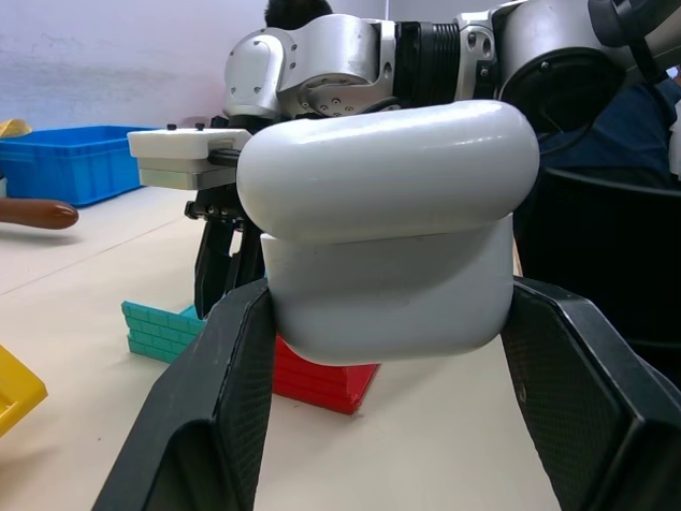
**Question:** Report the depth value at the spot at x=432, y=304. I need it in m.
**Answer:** 0.084

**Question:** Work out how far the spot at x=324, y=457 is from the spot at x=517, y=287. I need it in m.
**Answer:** 0.148

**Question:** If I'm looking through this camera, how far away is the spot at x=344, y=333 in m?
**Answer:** 0.087

